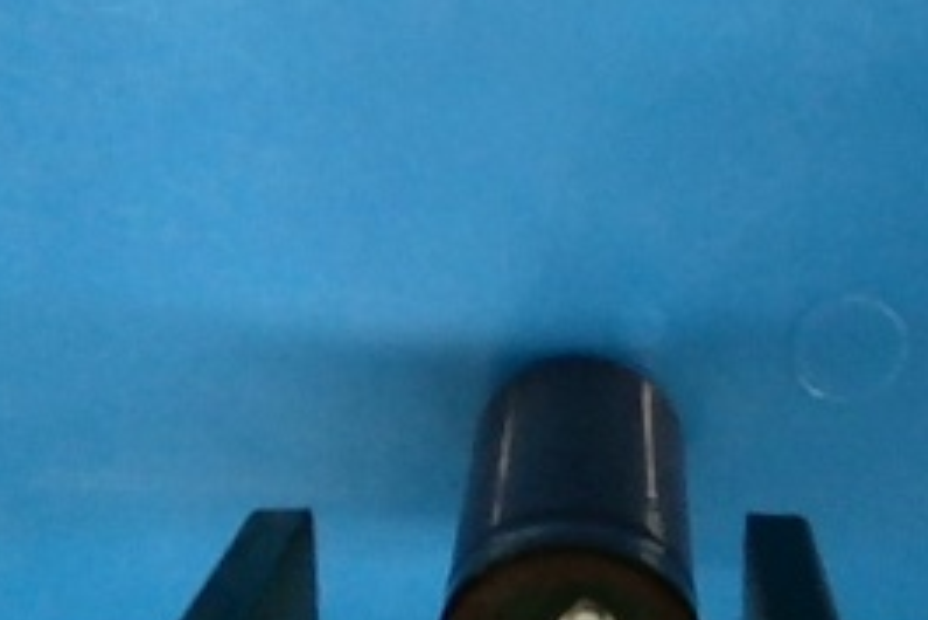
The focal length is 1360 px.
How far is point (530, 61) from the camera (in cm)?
17.8
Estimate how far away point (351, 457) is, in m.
0.20
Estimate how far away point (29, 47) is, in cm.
17.7
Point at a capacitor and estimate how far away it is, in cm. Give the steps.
Pixel: (576, 565)
Opposite edges: (453, 560), (691, 560)
Apparent span = 691 − 453 = 238 px
True span ≈ 2.8 cm
Distance from the camera = focal length × true span ÷ apparent span = 1360 × 2.8 ÷ 238 = 16.0 cm
